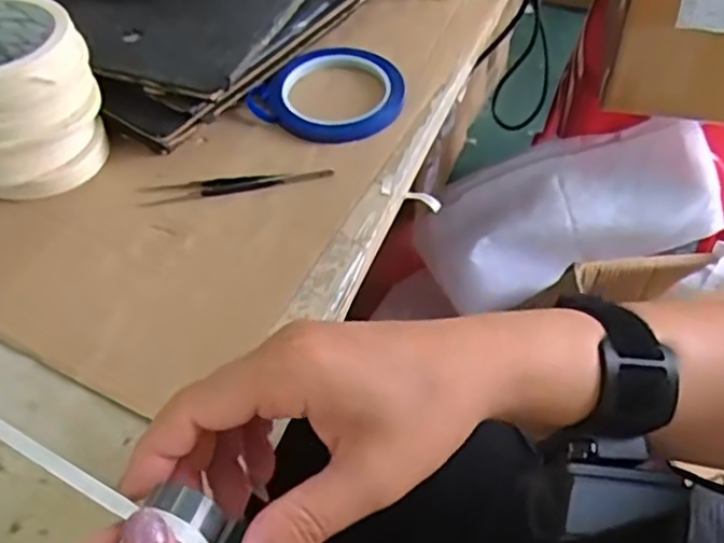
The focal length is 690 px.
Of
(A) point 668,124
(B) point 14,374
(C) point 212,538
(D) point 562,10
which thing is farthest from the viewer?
(D) point 562,10

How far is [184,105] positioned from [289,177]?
8.8cm

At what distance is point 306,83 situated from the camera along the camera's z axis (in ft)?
1.780

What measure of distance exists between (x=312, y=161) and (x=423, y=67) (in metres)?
0.138

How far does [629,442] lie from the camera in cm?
29.1

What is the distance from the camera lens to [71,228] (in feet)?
1.498

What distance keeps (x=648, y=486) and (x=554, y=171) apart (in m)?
0.738

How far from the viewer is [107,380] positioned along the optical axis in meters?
0.387

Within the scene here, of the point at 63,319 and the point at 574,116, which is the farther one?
the point at 574,116

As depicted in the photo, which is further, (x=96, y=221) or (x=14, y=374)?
(x=96, y=221)

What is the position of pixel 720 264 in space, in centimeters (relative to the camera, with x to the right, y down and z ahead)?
(46.0, -0.9, 88.4)

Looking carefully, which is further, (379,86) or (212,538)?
(379,86)

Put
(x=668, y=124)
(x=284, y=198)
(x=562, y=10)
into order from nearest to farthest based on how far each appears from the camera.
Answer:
(x=284, y=198) < (x=668, y=124) < (x=562, y=10)

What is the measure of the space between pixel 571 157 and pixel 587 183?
44 mm

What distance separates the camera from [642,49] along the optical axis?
30.12 inches

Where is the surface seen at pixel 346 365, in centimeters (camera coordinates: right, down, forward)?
(-0.5, 3.3, 24.0)

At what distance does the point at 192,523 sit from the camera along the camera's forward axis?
0.742 ft

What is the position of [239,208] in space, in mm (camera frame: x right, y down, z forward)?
(-80, -41, 452)

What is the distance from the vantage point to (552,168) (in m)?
0.974

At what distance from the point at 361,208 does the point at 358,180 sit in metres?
0.023

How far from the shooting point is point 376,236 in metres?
0.451

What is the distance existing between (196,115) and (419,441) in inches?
12.42

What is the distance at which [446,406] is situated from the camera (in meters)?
0.249
